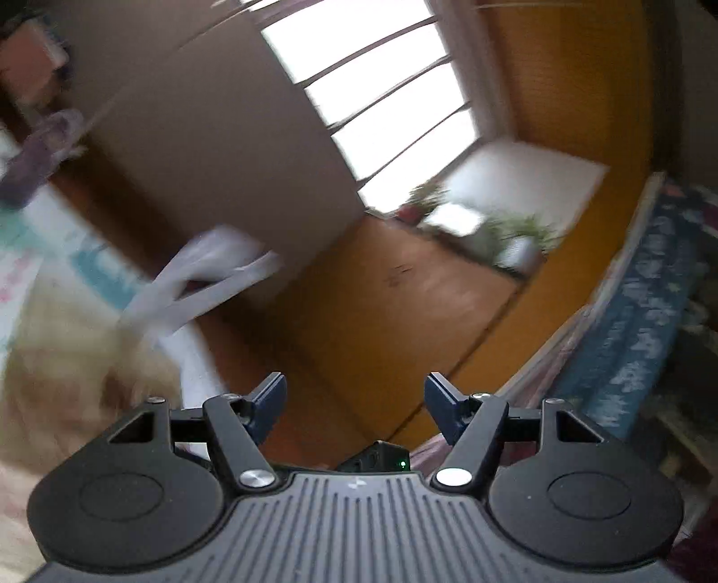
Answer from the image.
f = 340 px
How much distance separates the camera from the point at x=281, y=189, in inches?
63.1 inches
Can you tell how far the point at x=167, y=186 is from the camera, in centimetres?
126.3 centimetres
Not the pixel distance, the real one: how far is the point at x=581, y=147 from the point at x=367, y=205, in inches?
57.9 inches
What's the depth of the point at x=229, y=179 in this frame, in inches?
56.1 inches
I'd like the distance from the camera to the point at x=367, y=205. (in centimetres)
194.9 centimetres
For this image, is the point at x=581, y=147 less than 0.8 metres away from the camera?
No
